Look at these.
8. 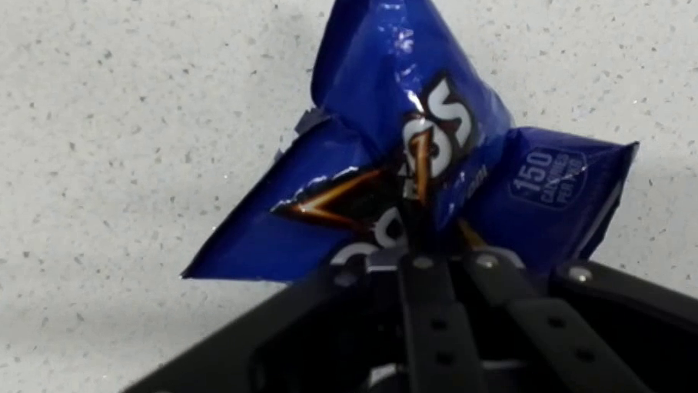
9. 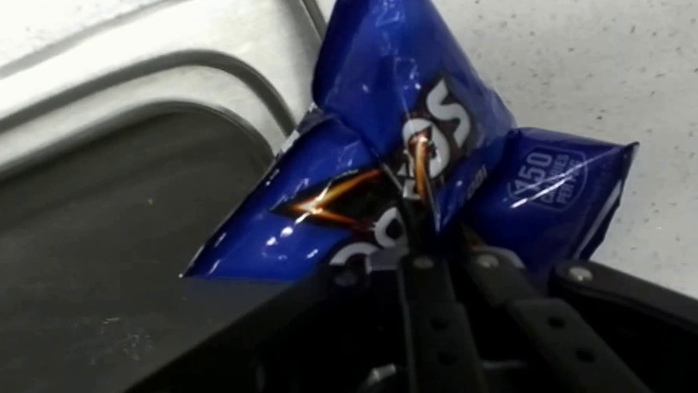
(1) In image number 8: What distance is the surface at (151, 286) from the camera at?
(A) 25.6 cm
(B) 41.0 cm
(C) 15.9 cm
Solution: (A)
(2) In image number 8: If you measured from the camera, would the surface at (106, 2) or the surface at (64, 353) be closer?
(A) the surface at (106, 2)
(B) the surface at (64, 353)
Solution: (A)
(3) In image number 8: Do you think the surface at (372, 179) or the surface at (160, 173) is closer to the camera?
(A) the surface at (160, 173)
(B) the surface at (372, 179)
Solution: (B)
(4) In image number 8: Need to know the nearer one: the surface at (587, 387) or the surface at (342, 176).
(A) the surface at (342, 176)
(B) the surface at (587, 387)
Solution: (B)
